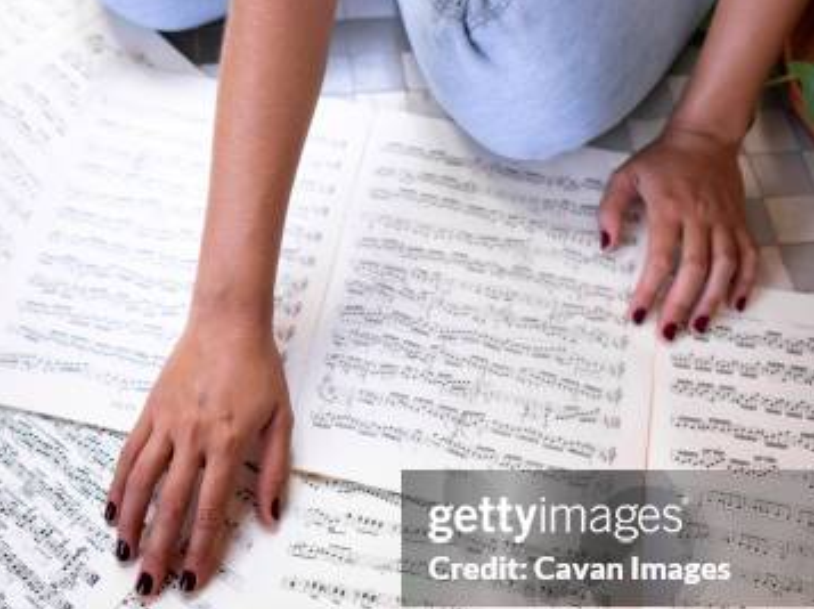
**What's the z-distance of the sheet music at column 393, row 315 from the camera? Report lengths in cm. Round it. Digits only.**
98

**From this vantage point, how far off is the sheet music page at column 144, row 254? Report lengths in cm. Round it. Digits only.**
101

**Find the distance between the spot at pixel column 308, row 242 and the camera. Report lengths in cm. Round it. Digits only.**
101

